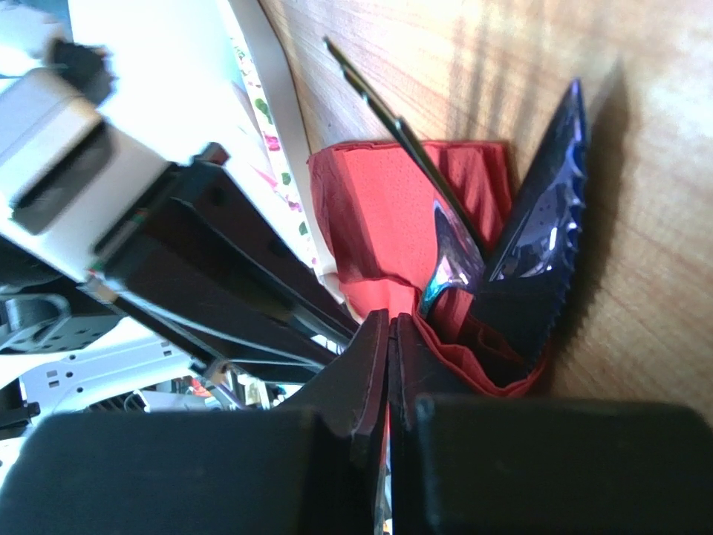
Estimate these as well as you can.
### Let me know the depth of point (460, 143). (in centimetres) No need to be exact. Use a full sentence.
The camera is separated from point (460, 143) by 8 cm.

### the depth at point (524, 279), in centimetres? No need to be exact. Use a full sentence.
The z-distance from the camera to point (524, 279) is 7 cm.

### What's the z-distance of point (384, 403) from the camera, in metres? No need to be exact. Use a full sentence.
The range from the camera to point (384, 403) is 0.09 m.

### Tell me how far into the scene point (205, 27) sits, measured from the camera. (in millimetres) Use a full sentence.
Measured from the camera, point (205, 27) is 696 mm away.

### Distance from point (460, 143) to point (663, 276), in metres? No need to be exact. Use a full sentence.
In the real scene, point (663, 276) and point (460, 143) are separated by 0.04 m, point to point.

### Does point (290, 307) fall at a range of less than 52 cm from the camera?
yes

